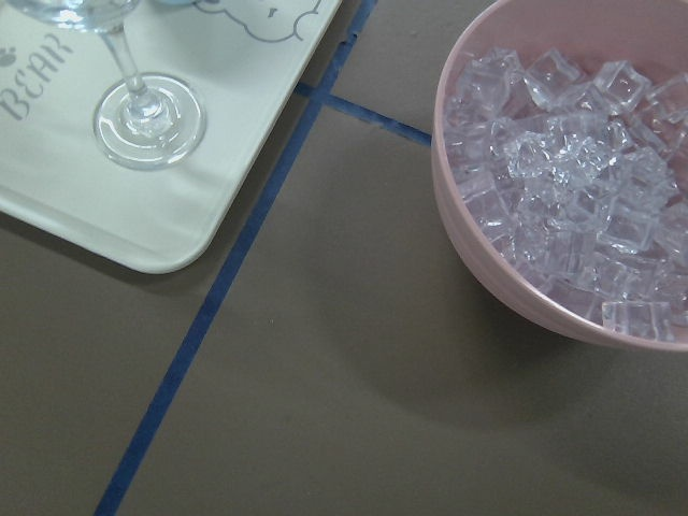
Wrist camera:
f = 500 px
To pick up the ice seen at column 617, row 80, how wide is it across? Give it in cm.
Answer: around 3.0 centimeters
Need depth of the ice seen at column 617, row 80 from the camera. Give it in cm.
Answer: around 29.1 centimeters
